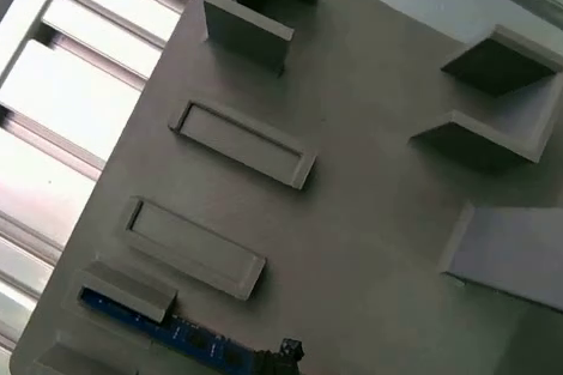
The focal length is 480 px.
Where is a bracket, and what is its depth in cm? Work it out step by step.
Pixel: (127, 289)
Endpoints: (79, 274), (170, 306)
Size in pixels = sqrt((170 - 79)^2 + (306 - 274)^2) = 96 px
Actual size ≈ 3.5 cm
Distance = focal length * actual size / size in pixels = 480 * 3.5 / 96 = 17.5 cm
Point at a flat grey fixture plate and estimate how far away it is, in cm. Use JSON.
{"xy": [364, 248], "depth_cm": 19.5}
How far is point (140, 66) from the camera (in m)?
0.20
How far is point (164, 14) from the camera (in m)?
0.20
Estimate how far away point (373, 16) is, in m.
0.20
